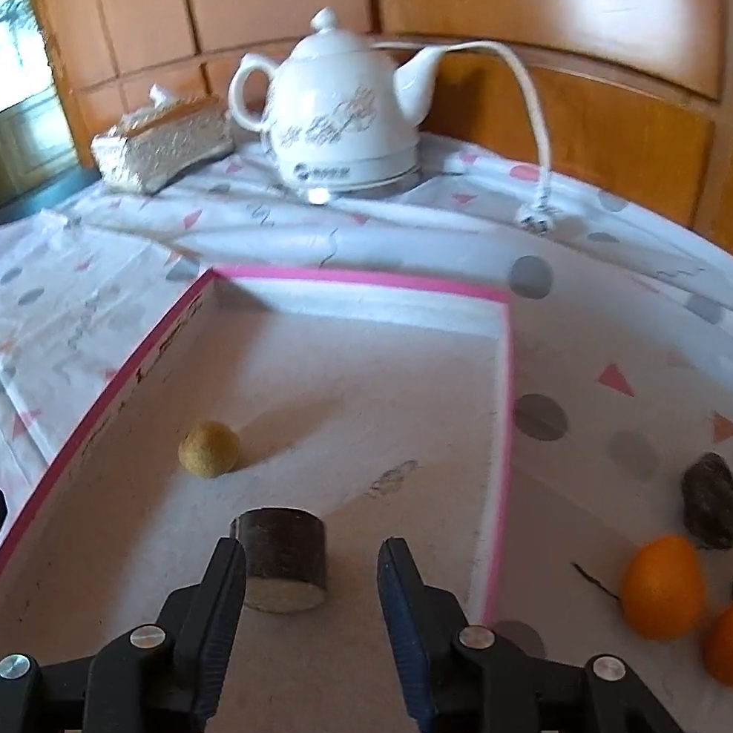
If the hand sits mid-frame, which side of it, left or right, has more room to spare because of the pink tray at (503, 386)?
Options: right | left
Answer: left
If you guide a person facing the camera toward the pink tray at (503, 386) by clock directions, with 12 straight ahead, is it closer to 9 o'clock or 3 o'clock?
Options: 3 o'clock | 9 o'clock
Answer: 9 o'clock
